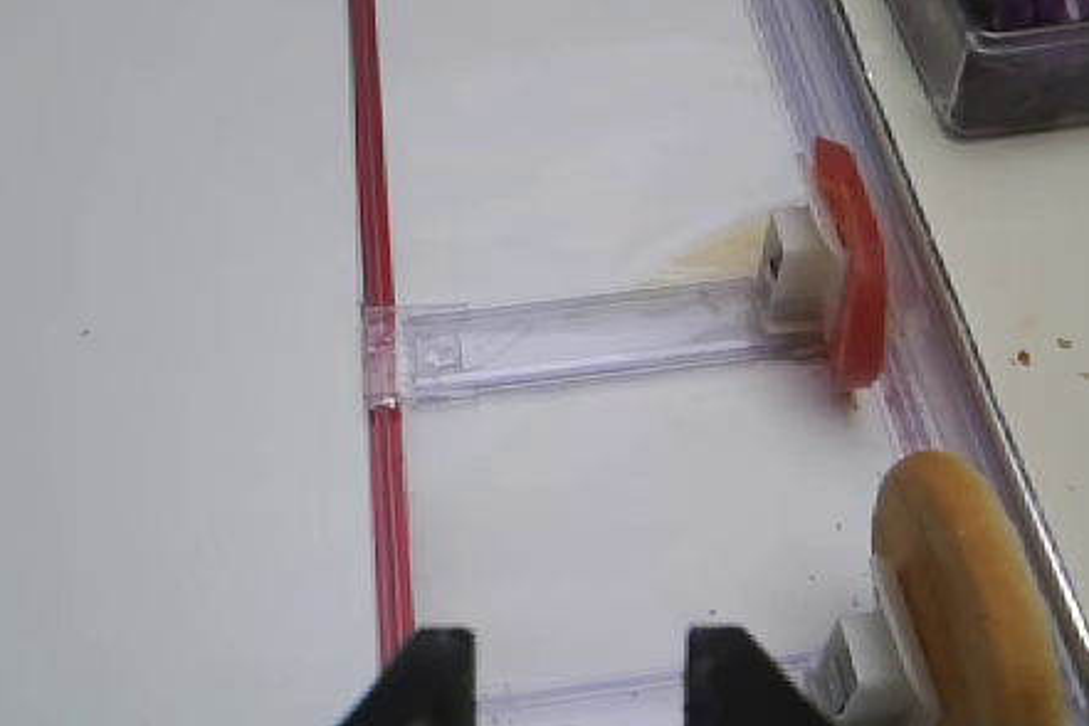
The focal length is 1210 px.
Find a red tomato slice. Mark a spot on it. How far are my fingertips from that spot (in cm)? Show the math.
Where the fingertips would meet: pixel (583, 714), depth ≈ 12.1 cm
Red tomato slice: pixel (858, 344), depth ≈ 35.9 cm
Ahead = object depth − fingertip depth = 35.9 − 12.1 = 23.8 cm
Right of the fingertips ≈ 8.4 cm
Down from the fingertips ≈ -5.5 cm
Total distance = √(ahead² + right² + down²) = √(23.8² + 8.4² + (-5.5)²) = 25.8 cm
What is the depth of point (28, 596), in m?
0.36
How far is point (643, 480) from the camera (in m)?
0.38
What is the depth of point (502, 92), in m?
0.48
